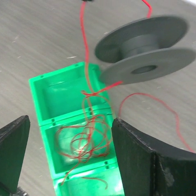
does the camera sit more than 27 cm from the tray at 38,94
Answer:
yes
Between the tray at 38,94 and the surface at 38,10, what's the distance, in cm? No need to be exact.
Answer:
roughly 29 cm
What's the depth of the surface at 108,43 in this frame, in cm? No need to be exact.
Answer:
About 38 cm.
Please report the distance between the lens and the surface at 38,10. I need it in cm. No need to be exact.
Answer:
Looks like 54 cm.
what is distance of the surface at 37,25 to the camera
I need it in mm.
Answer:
Roughly 530 mm from the viewpoint.
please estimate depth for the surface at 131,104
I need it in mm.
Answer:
490 mm, roughly.
